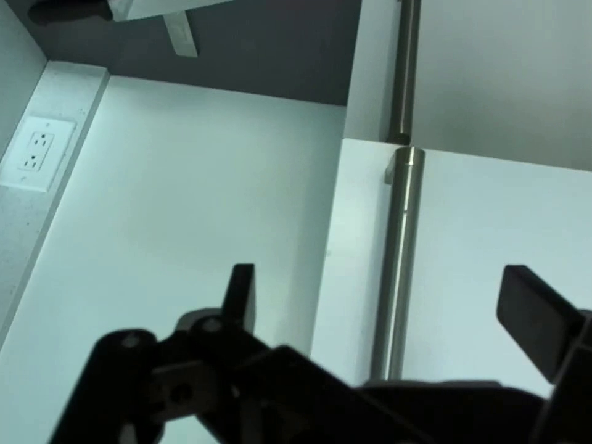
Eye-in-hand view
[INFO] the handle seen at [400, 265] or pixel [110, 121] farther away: pixel [110, 121]
